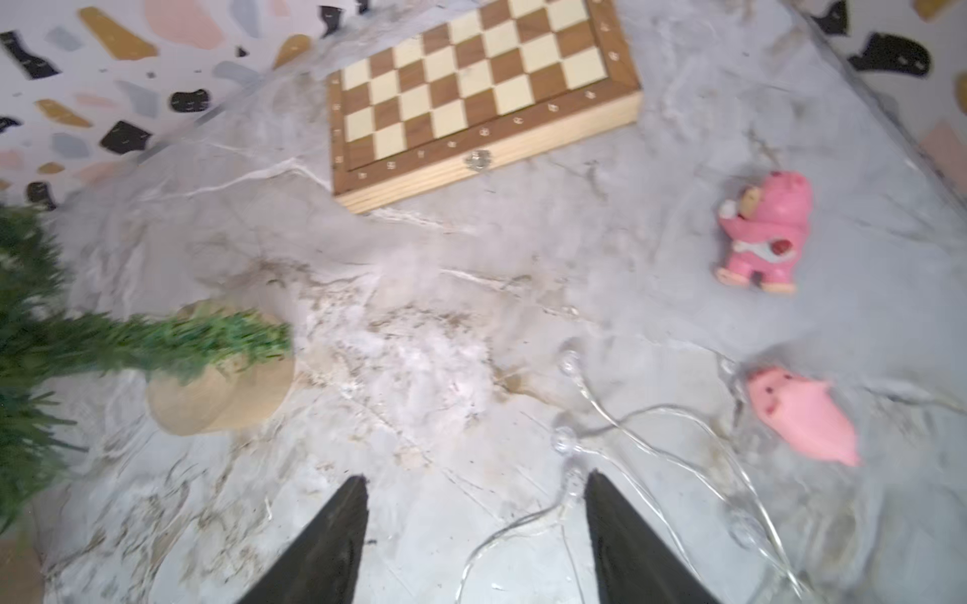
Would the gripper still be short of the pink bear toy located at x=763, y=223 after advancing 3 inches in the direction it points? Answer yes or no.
Yes.
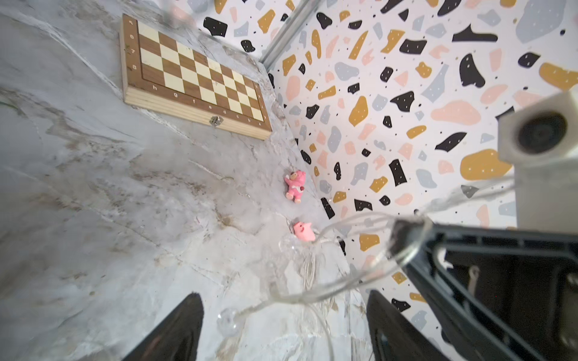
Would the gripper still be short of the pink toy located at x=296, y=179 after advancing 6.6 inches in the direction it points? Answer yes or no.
Yes.
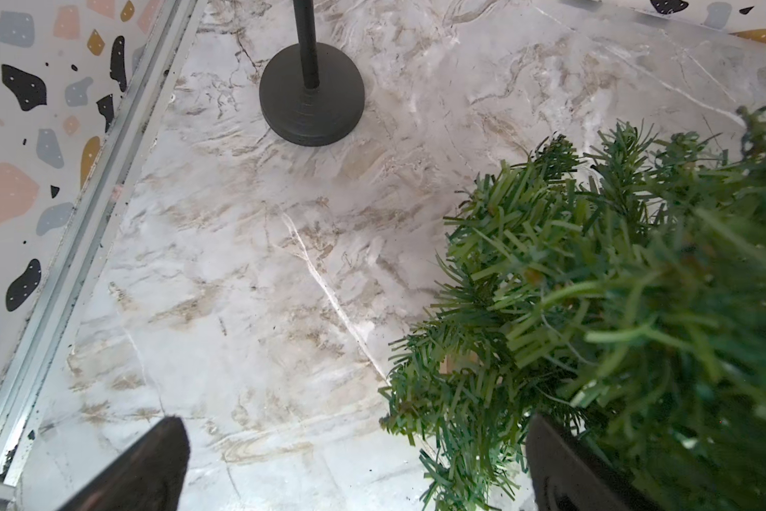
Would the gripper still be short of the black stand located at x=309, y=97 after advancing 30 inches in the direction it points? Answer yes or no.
No.
